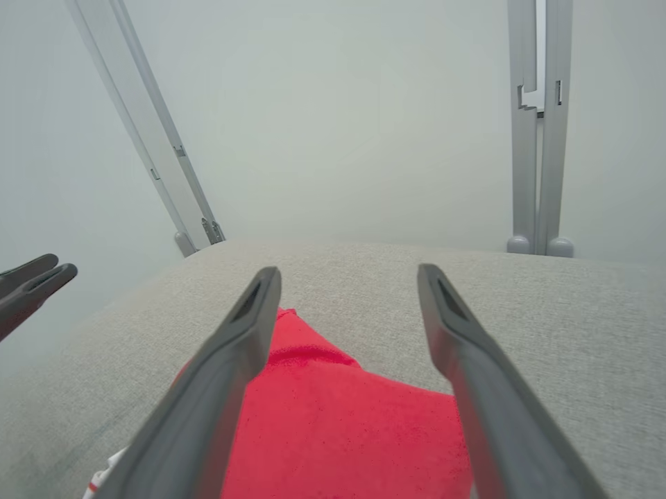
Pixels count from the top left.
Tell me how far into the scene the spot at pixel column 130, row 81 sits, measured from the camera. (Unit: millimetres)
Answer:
Around 1028mm
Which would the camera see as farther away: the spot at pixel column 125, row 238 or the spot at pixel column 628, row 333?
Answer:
The spot at pixel column 125, row 238
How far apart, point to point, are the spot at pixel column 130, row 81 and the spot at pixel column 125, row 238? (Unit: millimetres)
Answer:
Around 481mm
